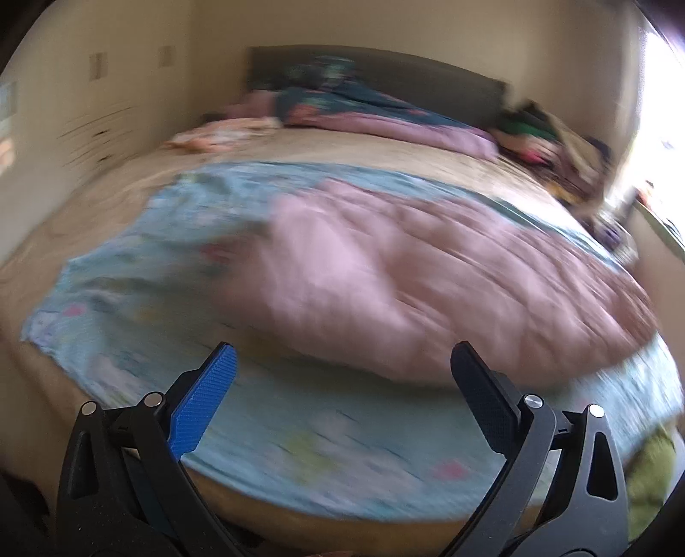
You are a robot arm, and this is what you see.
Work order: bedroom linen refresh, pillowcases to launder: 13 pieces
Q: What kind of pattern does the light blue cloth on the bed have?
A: It has a blurry floral-looking pattern with patches of pink, white and yellow-green.
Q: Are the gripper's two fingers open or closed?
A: Open
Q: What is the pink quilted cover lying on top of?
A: It is lying on a light blue patterned cloth spread over the bed.
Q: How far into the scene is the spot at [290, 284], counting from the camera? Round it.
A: 16 centimeters
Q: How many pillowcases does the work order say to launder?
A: The work order says to launder 13 pieces.
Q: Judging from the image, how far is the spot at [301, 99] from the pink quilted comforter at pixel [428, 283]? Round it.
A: 137 centimeters
